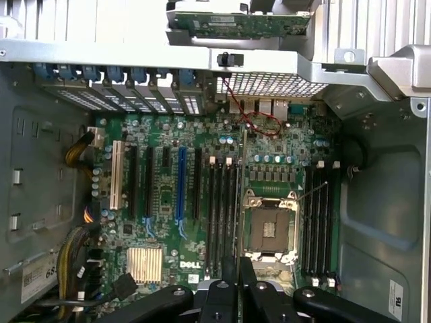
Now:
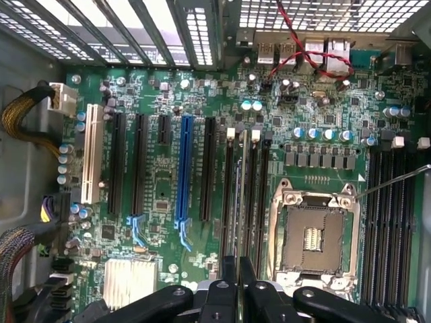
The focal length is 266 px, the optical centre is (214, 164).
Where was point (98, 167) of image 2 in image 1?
[121, 184]
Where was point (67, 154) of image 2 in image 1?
[98, 175]
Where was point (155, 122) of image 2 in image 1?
[159, 151]
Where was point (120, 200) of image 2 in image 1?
[136, 206]
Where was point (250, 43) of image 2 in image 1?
[223, 101]
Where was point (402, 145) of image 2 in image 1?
[323, 166]
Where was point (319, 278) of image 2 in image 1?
[273, 255]
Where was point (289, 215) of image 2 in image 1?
[253, 214]
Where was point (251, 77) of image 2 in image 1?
[225, 122]
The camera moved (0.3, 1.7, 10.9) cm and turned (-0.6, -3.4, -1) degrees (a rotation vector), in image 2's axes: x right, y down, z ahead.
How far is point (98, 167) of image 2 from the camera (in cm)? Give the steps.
Match in image 1: (121, 184)
Lens distortion: small
With the camera's turn undone = (121, 184) rotated by (0.6, 3.4, 1) degrees = (138, 179)
Parallax in x = 138 - 98 = 40 px
Pixels from centre = 138 - 214 = -76 px
Depth = (focal length · move right - pixels from centre · move ahead) / parallax = (266 · 0.3 - (-76) · 10.9) / 40 = (79.8 - (-828.4)) / 40 = 908.2 / 40 = 22.7 cm
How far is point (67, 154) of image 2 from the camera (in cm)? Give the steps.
Match in image 1: (98, 175)
Lens distortion: small
With the camera's turn undone = (98, 175) rotated by (0.6, 3.4, 1) degrees = (116, 170)
Parallax in x = 116 - 67 = 49 px
Pixels from centre = 116 - 214 = -98 px
Depth = (focal length · move right - pixels from centre · move ahead) / parallax = (266 · 0.3 - (-98) · 10.9) / 49 = (79.8 - (-1068.2)) / 49 = 1148 / 49 = 23.4 cm
